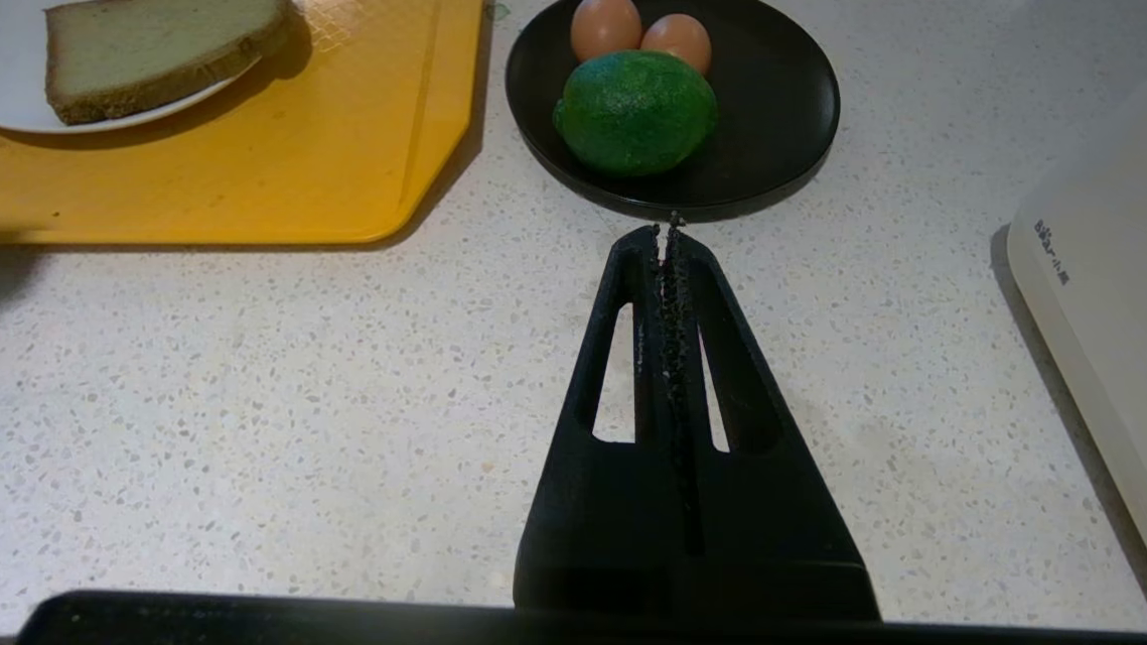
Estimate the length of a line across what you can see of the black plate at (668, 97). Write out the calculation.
Actual size ≈ 19.9 cm
Edge pixels: (506, 84), (839, 112)
Apparent size = √((839 − 506)² + (112 − 84)²) = 334 px
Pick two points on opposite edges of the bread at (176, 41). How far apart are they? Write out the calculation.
Actual size ≈ 13.4 cm
Edge pixels: (47, 71), (291, 15)
Apparent size = √((291 − 47)² + (71 − 15)²) = 250 px
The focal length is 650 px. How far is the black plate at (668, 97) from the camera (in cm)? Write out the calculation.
Distance from the camera = focal length × actual size ÷ apparent size = 650 × 19.9 ÷ 334 = 38.7 cm
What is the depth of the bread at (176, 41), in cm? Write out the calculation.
Distance from the camera = focal length × actual size ÷ apparent size = 650 × 13.4 ÷ 250 = 34.8 cm
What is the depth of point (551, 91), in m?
0.390
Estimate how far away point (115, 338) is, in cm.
30.5
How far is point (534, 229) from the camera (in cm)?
34.9
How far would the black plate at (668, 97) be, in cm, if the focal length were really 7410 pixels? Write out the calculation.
Distance from the camera = focal length × actual size ÷ apparent size = 7410 × 19.9 ÷ 334 = 441.5 cm
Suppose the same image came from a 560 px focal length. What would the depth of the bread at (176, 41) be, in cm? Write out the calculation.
Distance from the camera = focal length × actual size ÷ apparent size = 560 × 13.4 ÷ 250 = 30.0 cm
